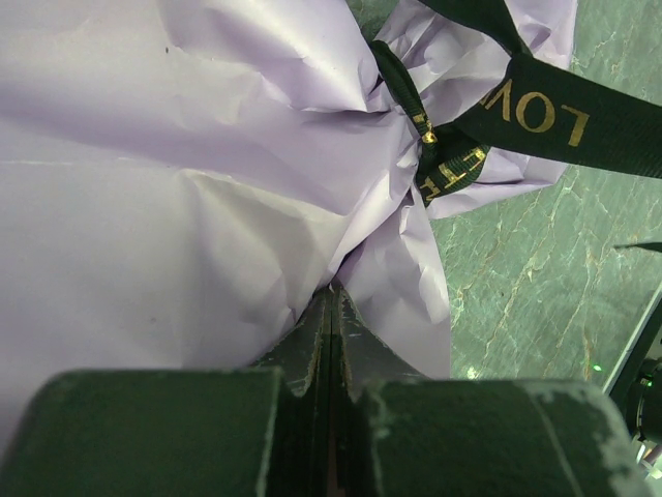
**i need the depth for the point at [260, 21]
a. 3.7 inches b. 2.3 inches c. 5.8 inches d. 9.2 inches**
a.

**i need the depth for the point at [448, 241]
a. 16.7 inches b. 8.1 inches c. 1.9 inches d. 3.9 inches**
b.

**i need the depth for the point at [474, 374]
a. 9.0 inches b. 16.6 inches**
a.

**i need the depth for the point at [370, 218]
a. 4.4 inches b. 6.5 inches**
a.

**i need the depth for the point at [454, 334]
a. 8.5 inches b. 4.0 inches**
a.

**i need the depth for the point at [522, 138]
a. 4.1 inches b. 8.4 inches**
a.

